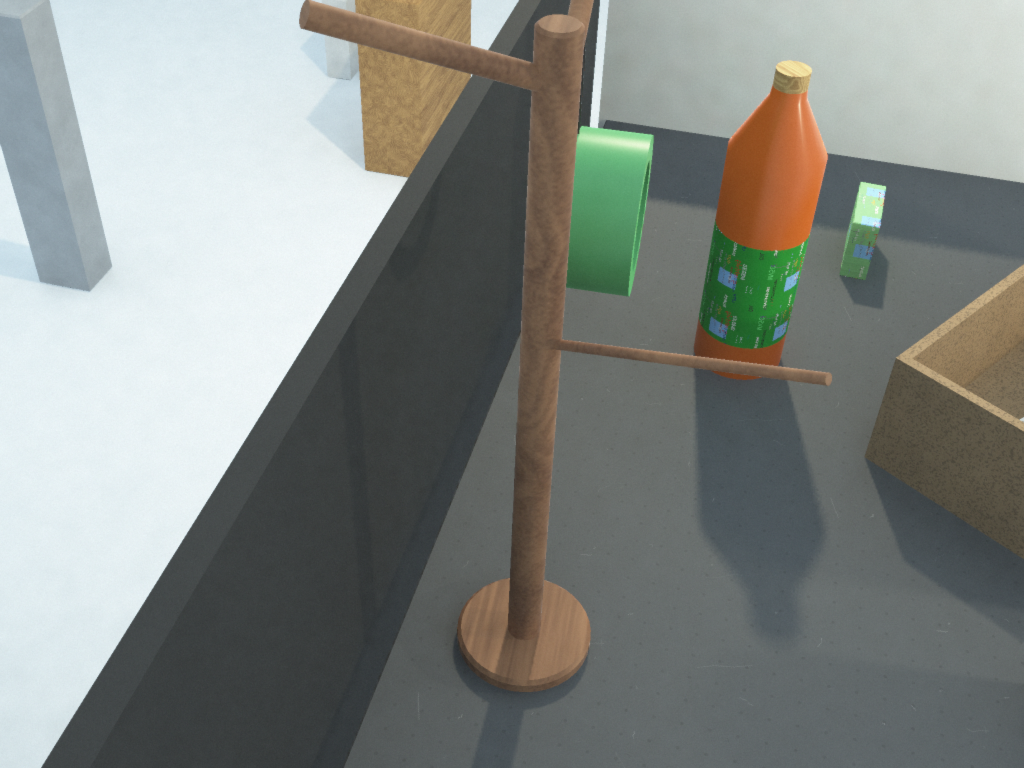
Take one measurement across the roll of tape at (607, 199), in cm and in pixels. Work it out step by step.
Physical span ≈ 10.7 cm
Opposite edges: (596, 291), (616, 130)
Span in pixels = √((616 − 596)² + (291 − 130)²) = 162 px
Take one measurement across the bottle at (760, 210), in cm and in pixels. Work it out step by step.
Physical span ≈ 8.5 cm
Opposite edges: (718, 203), (812, 219)
Span in pixels = √((812 − 718)² + (219 − 203)²) = 95 px
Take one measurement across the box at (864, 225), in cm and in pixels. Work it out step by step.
Physical span ≈ 10.8 cm
Opposite edges: (851, 277), (875, 185)
Span in pixels = √((875 − 851)² + (277 − 185)²) = 95 px
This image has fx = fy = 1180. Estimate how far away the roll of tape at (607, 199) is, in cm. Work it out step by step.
Distance from the camera = focal length × physical span ÷ span in pixels = 1180 × 10.7 ÷ 162 = 77.9 cm
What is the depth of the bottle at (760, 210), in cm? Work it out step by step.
Distance from the camera = focal length × physical span ÷ span in pixels = 1180 × 8.5 ÷ 95 = 105.6 cm
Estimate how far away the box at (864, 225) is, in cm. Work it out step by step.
Distance from the camera = focal length × physical span ÷ span in pixels = 1180 × 10.8 ÷ 95 = 134.1 cm
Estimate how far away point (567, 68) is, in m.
0.597
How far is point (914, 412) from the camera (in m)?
1.025
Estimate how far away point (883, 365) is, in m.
1.194
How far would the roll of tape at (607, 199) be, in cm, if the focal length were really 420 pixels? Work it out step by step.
Distance from the camera = focal length × physical span ÷ span in pixels = 420 × 10.7 ÷ 162 = 27.7 cm
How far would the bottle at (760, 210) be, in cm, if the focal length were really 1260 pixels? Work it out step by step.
Distance from the camera = focal length × physical span ÷ span in pixels = 1260 × 8.5 ÷ 95 = 112.7 cm
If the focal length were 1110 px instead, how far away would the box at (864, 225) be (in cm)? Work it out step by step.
Distance from the camera = focal length × physical span ÷ span in pixels = 1110 × 10.8 ÷ 95 = 126.2 cm
